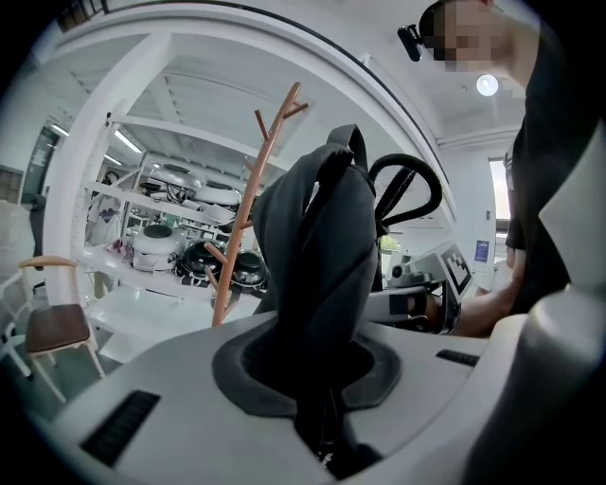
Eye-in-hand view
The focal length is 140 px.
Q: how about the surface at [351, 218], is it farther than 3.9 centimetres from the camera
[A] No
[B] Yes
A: [B] Yes
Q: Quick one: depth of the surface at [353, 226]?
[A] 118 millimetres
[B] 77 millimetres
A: [B] 77 millimetres
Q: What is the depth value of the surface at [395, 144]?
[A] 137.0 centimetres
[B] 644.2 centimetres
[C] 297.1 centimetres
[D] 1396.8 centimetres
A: [A] 137.0 centimetres
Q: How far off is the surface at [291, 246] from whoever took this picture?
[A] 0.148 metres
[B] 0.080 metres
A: [B] 0.080 metres
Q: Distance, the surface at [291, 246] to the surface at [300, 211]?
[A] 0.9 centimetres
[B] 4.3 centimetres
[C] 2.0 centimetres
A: [C] 2.0 centimetres
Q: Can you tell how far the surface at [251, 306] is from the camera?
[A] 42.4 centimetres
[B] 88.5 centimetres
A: [B] 88.5 centimetres
